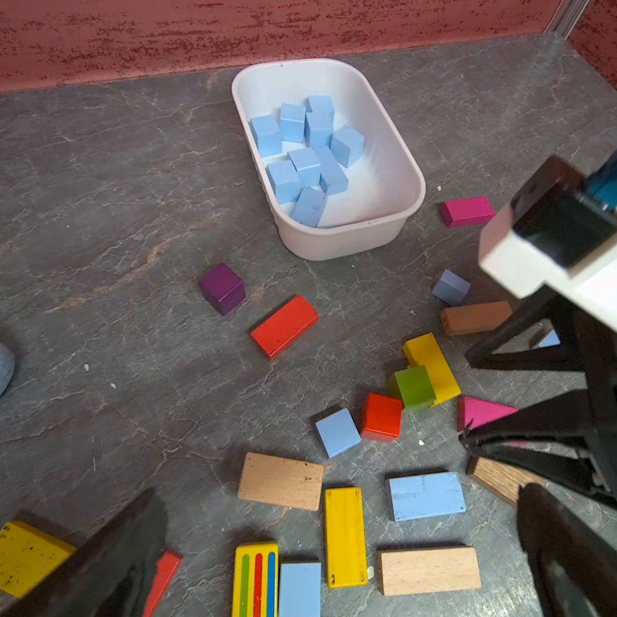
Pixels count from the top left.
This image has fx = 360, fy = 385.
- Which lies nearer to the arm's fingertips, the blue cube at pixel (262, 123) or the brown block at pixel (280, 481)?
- The brown block
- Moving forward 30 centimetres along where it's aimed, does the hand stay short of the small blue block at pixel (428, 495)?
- No
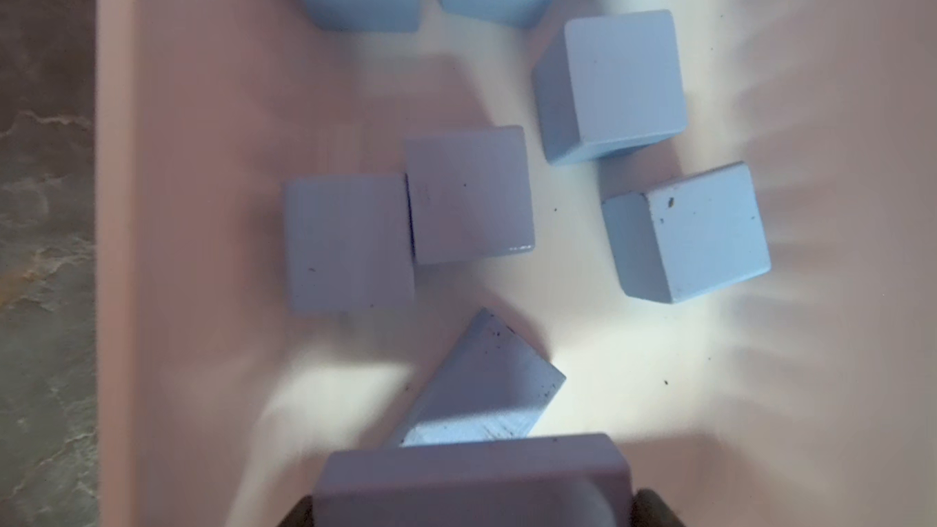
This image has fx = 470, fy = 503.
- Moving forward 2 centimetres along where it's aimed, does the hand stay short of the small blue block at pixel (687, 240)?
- Yes
